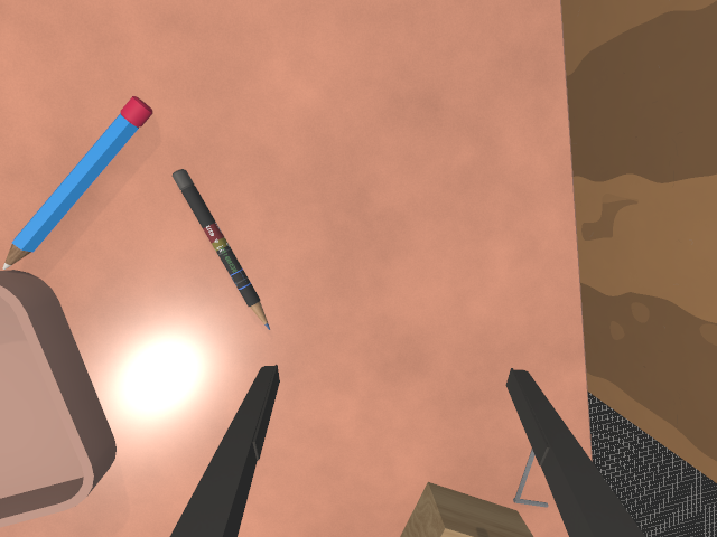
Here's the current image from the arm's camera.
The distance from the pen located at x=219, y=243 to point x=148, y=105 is 3.0 inches.
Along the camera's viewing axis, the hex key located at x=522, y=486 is 9.6 inches out.
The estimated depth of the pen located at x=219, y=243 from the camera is 7.6 inches.
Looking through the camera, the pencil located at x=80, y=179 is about 7.0 inches away.
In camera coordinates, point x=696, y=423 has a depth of 20.4 inches.
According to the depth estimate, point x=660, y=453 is 46.9 inches from the camera.
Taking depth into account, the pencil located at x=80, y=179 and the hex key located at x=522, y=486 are 12.4 inches apart.
